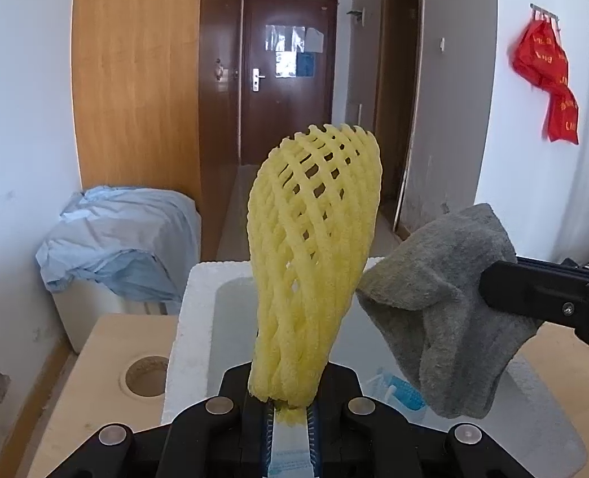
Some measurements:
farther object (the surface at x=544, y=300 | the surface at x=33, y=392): the surface at x=33, y=392
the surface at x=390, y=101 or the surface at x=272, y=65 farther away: the surface at x=272, y=65
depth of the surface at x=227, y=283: 7.9 inches
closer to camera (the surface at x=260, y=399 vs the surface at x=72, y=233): the surface at x=260, y=399
